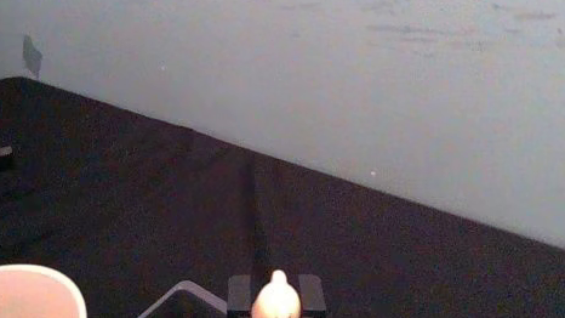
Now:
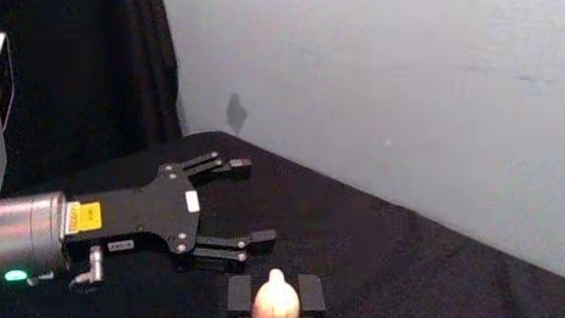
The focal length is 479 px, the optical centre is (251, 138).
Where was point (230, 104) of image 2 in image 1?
[25, 47]
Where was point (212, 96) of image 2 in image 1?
[6, 39]
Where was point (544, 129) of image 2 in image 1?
[270, 40]
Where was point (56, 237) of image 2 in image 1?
out of view
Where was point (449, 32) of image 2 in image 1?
out of view
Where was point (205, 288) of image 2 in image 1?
out of view
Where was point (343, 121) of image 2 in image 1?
[124, 52]
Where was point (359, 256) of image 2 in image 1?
[133, 174]
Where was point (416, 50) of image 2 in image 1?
out of view
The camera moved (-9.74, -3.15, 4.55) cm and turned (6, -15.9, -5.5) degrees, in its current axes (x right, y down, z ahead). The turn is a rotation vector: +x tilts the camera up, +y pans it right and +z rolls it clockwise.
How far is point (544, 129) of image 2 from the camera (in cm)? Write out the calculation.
Same point in image 1: (270, 40)
Lens distortion: small
Without the rotation = (270, 40) rotated by (-6, 15.9, 5.5) degrees = (414, 97)
Disparity in x = 414 - 544 = -130 px
Pixels from centre = 414 - 251 = 163 px
Depth = (focal length * move right - pixels from centre * move ahead) / disparity = (479 * (-9.74) - 163 * 4.55) / (-130) = (-4665.46 - 741.65) / (-130) = -5407.11 / (-130) = 41.6 cm
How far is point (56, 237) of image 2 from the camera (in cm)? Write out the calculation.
Same point in image 1: out of view, so can't triangulate
Estimated depth: about 32.4 cm
